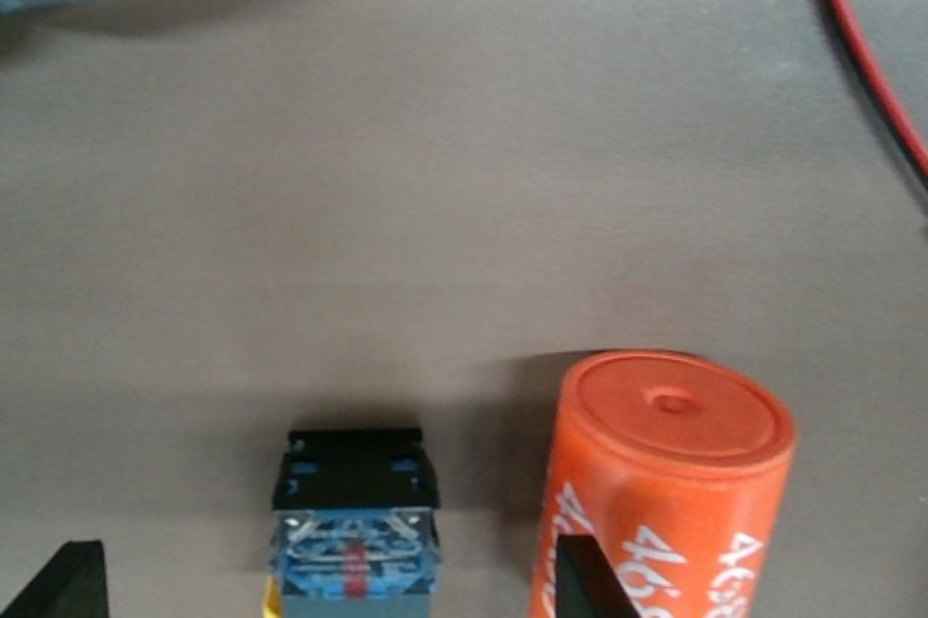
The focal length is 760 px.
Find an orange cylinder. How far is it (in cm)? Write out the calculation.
Position in the image: (673, 445)
Edges: (541, 525), (761, 559)
Size in the image = sqrt((761 - 541)**2 + (559 - 525)**2) = 223 px
Physical size ~ 4.3 cm
Distance from the camera = focal length * physical size / size in the image = 760 * 4.3 / 223 = 14.7 cm
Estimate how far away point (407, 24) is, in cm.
14.6
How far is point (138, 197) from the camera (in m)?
0.158
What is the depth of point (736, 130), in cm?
15.6
